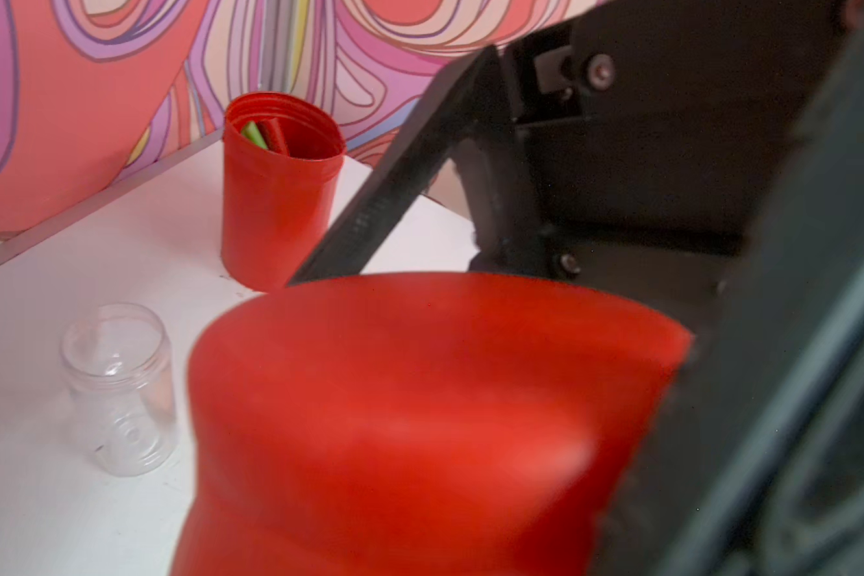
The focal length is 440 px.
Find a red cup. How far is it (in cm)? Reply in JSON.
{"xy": [277, 189], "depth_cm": 37.4}
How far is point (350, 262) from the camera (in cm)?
10.0
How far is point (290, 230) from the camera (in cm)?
40.8
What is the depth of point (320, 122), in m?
0.432
